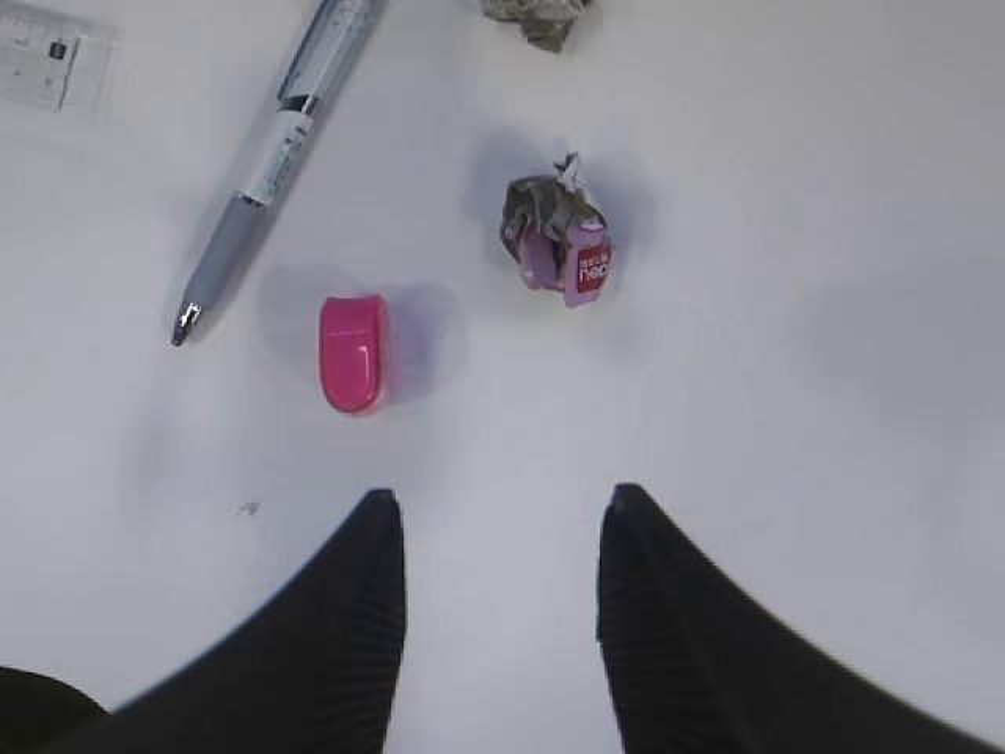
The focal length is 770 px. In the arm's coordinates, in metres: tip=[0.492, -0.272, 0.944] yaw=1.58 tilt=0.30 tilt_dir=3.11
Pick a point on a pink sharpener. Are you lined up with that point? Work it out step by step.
Pink sharpener: pixel (354, 322)
Spot straight below the gripper: (484, 365)
Gap right in the image ≈ -0.041 m
Gap up in the image ≈ 0.018 m
Image right, in the arm's axes = (cos(yaw), sin(yaw)) = (cos(1.58), sin(1.58)) = (-0.009, 1.000)
Image up, in the arm's axes = (-sin(yaw), cos(yaw)) = (-1.000, -0.009)
Move = gap right × image right + gap up × image up = -0.041 × (-0.009, 1.000) + 0.018 × (-1.000, -0.009) = (-0.018, -0.041) m
New position = tip + move = (0.492, -0.272) + (-0.018, -0.041) = (0.474, -0.313) m
Distance to move = √((-0.018)² + (-0.041)²) = 0.045 m
Lined up (within 0.02 m)? 0.045 ≥ 0.02, so no
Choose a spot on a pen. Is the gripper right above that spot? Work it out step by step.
Pen: pixel (325, 55)
Spot straight below the gripper: (484, 365)
Gap right in the image ≈ -0.053 m
Gap up in the image ≈ 0.105 m
Image right, in the arm's axes = (cos(yaw), sin(yaw)) = (cos(1.58), sin(1.58)) = (-0.009, 1.000)
Image up, in the arm's axes = (-sin(yaw), cos(yaw)) = (-1.000, -0.009)
Move = gap right × image right + gap up × image up = -0.053 × (-0.009, 1.000) + 0.105 × (-1.000, -0.009) = (-0.105, -0.054) m
New position = tip + move = (0.492, -0.272) + (-0.105, -0.054) = (0.387, -0.326) m
Distance to move = √((-0.105)² + (-0.054)²) = 0.118 m
Lined up (within 0.02 m)? 0.118 ≥ 0.02, so no
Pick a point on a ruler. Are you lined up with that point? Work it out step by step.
Ruler: pixel (40, 40)
Spot straight below the gripper: (484, 365)
Gap right in the image ≈ -0.151 m
Gap up in the image ≈ 0.111 m
Image right, in the arm's axes = (cos(yaw), sin(yaw)) = (cos(1.58), sin(1.58)) = (-0.009, 1.000)
Image up, in the arm's axes = (-sin(yaw), cos(yaw)) = (-1.000, -0.009)
Move = gap right × image right + gap up × image up = -0.151 × (-0.009, 1.000) + 0.111 × (-1.000, -0.009) = (-0.110, -0.152) m
New position = tip + move = (0.492, -0.272) + (-0.110, -0.152) = (0.382, -0.424) m
Distance to move = √((-0.110)² + (-0.152)²) = 0.188 m
Lined up (within 0.02 m)? 0.188 ≥ 0.02, so no
